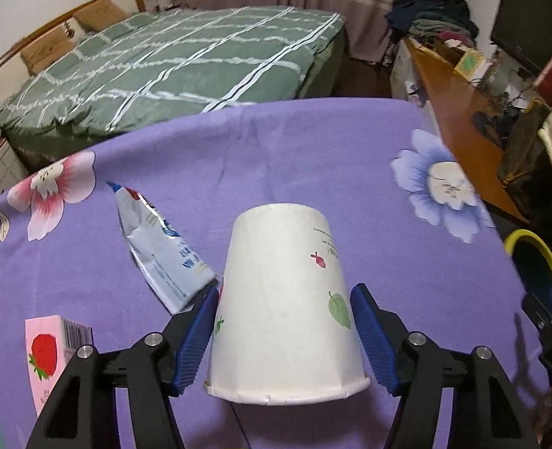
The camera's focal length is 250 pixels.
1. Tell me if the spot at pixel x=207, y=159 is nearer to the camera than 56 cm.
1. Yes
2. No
1
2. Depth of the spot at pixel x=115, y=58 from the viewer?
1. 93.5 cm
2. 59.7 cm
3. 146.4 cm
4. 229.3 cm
1
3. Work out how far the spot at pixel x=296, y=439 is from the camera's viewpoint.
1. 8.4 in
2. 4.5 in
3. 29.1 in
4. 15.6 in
2
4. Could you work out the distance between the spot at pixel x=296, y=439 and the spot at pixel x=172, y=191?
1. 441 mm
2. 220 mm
2
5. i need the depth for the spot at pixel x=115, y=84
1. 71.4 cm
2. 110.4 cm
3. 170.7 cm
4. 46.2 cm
1
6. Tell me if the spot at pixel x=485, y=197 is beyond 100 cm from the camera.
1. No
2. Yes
1
